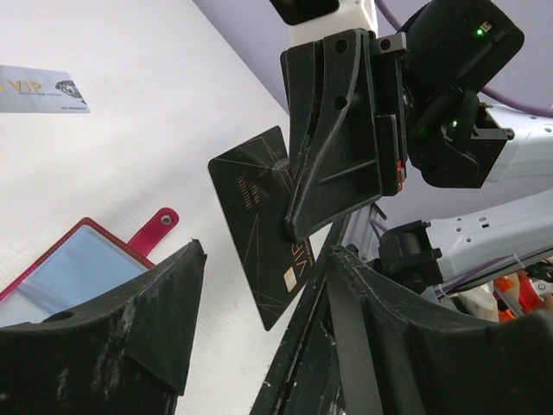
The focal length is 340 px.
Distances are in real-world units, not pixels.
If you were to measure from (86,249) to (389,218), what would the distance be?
2.132ft

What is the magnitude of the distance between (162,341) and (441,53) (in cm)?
25.4

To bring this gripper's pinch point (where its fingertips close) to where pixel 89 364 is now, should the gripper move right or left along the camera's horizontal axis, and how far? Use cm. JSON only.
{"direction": "left", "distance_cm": 2.8}

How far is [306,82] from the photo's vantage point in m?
0.202

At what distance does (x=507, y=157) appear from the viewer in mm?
294

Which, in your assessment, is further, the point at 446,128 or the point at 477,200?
the point at 477,200

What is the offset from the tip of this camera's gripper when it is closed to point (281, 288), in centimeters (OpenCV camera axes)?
(0.8, 1.9, 1.6)

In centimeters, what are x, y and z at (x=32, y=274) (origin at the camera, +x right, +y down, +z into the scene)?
(-17.4, 4.4, 23.6)

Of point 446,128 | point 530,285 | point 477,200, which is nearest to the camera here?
point 446,128

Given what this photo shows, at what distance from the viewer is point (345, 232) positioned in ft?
2.039

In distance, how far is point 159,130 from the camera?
413 mm

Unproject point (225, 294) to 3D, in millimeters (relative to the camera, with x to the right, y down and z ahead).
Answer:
(-57, 87, 357)

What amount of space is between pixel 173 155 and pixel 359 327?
0.369m

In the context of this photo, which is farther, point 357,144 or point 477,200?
point 477,200

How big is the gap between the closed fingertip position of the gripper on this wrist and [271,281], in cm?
1.8

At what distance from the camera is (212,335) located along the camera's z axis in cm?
32.2

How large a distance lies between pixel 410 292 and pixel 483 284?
0.779m

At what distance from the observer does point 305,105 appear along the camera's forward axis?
0.200 meters

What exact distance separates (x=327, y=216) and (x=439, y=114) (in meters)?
0.155

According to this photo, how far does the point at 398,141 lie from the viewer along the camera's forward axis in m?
0.211

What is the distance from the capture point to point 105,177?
12.85 inches

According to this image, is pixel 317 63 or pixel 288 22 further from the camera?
pixel 288 22

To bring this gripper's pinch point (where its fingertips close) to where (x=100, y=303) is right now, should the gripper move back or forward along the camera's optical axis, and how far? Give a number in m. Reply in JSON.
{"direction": "back", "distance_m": 0.064}

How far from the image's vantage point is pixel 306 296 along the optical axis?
0.453 m

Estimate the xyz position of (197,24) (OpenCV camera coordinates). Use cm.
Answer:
(-15.4, -35.3, 63.4)

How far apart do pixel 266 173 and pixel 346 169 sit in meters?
0.064

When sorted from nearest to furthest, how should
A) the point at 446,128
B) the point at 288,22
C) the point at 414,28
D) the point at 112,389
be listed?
the point at 112,389 → the point at 288,22 → the point at 414,28 → the point at 446,128
